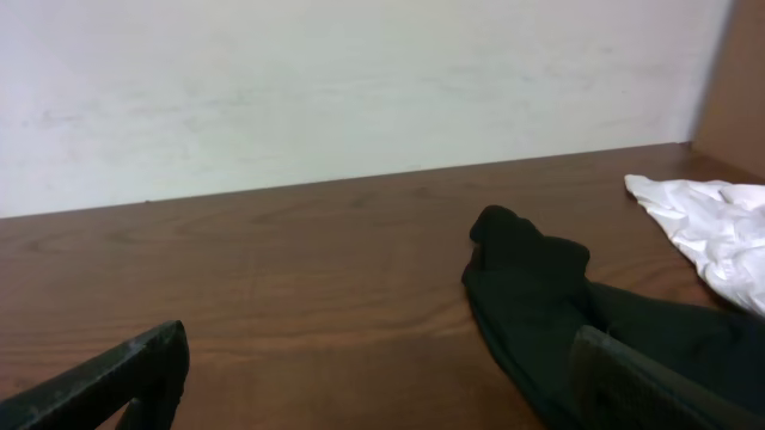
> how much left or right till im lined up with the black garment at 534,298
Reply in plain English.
The side offset from the fingertips to the black garment at 534,298 works out to 0.123 m to the right.
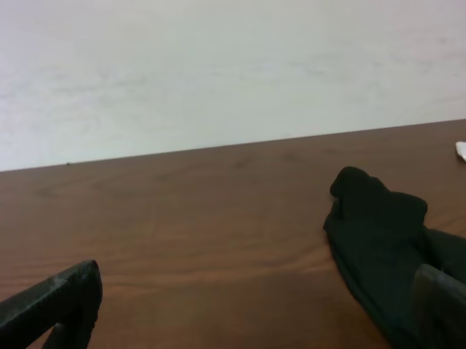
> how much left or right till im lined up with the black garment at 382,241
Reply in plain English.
The side offset from the fingertips to the black garment at 382,241 works out to 0.123 m to the right.
